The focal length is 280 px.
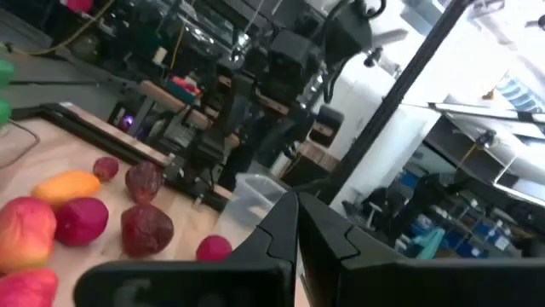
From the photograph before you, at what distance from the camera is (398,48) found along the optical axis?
3823 millimetres

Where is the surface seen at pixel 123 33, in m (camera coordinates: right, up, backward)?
(-2.240, 1.825, -4.068)

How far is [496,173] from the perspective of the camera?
445.0 cm

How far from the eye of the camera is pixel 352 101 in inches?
164.44

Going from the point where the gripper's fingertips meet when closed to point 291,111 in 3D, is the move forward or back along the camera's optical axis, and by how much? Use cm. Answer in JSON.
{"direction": "forward", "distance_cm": 23.4}

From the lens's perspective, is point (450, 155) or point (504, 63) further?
point (450, 155)

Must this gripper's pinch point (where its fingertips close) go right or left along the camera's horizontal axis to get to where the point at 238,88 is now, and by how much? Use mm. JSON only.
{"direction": "left", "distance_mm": 57}

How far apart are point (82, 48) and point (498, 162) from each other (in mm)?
6755

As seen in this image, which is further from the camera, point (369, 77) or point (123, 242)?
point (369, 77)

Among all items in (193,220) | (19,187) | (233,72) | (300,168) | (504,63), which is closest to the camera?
(233,72)

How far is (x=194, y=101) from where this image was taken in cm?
204.4

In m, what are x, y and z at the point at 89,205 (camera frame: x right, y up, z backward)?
(-0.262, -0.069, -0.388)

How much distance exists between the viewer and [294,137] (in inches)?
14.18

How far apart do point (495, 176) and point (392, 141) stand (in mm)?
2021

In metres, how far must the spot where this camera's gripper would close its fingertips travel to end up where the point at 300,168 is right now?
3.964

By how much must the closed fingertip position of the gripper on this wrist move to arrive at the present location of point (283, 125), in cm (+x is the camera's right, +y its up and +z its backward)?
(0.1, 5.7, -23.3)

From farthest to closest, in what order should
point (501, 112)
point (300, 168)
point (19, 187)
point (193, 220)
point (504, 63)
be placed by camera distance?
point (300, 168)
point (504, 63)
point (501, 112)
point (193, 220)
point (19, 187)

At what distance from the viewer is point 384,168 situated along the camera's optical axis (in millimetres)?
4083

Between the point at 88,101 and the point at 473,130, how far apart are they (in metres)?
5.508

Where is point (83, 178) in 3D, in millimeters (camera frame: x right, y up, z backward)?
(-315, -37, -450)

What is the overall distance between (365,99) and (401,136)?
0.763 m

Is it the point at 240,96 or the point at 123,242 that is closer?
the point at 240,96

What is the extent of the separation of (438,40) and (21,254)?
2.983 feet

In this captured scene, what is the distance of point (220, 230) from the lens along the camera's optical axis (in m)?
0.638

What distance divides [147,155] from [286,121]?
0.566 meters

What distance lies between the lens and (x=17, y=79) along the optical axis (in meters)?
2.704

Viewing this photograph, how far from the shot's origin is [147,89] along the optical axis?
191.1 cm
